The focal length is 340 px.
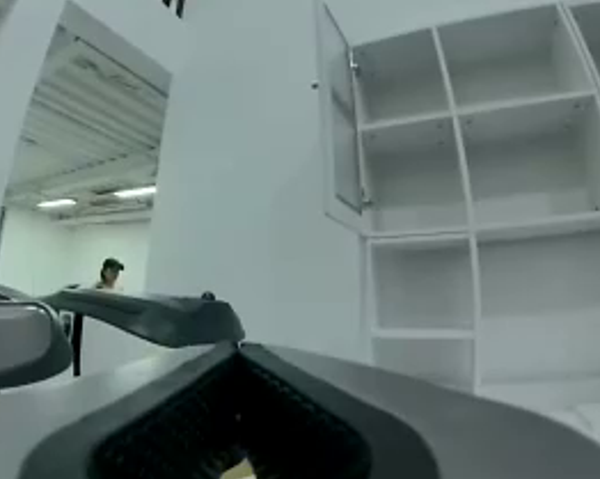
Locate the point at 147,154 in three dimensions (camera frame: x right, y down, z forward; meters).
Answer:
(-1.670, -0.913, 3.473)

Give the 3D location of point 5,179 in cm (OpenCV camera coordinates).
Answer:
(-108.7, -18.7, 99.1)

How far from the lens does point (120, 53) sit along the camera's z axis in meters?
1.584

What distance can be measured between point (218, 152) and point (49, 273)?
5.774m

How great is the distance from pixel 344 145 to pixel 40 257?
6.581 metres

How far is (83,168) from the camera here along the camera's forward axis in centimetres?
391.0

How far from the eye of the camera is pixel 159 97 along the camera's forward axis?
2.417 meters

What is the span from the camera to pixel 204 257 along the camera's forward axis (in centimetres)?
150.7

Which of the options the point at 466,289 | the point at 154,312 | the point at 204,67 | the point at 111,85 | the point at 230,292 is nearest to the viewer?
the point at 154,312

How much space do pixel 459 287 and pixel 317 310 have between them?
0.486 meters

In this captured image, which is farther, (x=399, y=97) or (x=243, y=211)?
(x=243, y=211)

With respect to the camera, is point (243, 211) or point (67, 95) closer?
point (243, 211)

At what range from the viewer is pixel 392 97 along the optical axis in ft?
4.059

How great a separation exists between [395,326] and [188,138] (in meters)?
1.298

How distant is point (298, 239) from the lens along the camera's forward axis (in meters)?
1.340

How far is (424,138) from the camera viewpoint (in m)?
1.065

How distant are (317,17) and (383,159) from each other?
1.941 feet

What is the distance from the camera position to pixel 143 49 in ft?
5.233

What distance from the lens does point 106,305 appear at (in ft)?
2.721

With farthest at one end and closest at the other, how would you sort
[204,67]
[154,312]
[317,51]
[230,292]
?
[204,67] → [230,292] → [154,312] → [317,51]

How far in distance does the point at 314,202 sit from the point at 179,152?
0.818 metres

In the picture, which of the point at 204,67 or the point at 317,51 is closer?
the point at 317,51

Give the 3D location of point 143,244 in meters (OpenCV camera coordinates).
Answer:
(-2.283, 0.115, 4.755)
